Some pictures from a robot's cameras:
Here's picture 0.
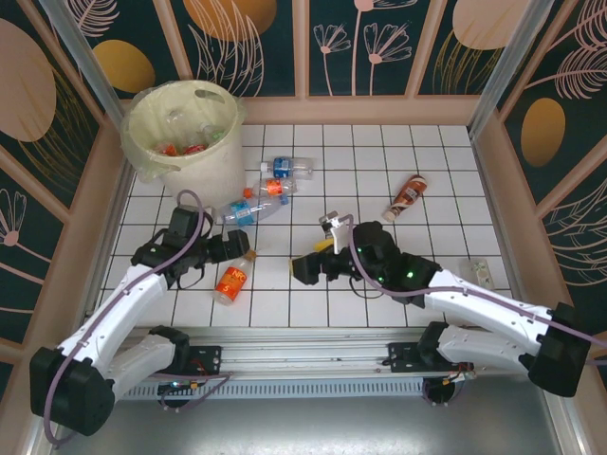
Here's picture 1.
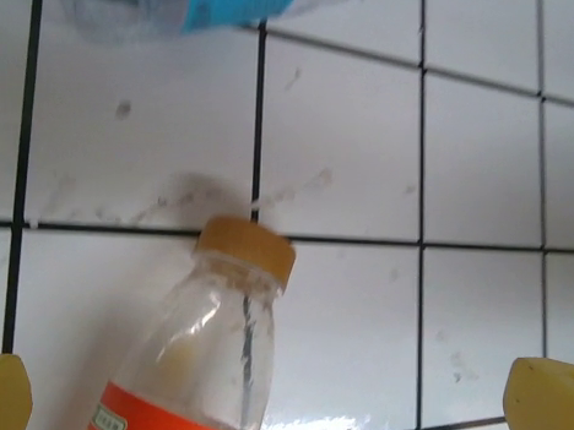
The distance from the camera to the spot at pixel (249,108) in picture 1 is 23 cm.
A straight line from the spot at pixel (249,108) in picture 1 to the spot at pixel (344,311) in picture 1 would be 11 cm long.
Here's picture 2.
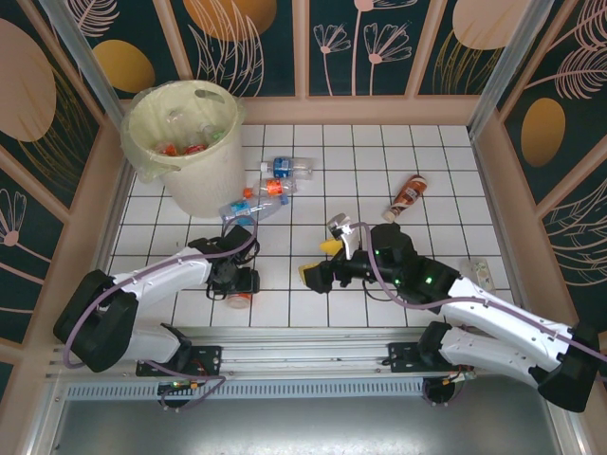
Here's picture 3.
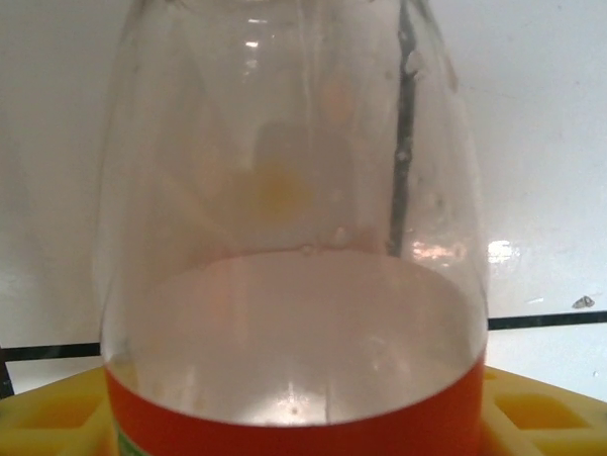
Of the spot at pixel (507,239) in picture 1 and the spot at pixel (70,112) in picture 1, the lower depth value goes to the spot at pixel (70,112) in picture 1.
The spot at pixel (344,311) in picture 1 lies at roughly 25 cm from the camera.
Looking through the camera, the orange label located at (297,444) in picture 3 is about 5 cm away.
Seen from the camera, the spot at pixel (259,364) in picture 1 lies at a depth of 20 cm.
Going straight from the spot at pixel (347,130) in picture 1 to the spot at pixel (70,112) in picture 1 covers 13 cm.
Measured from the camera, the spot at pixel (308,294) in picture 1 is 24 cm away.
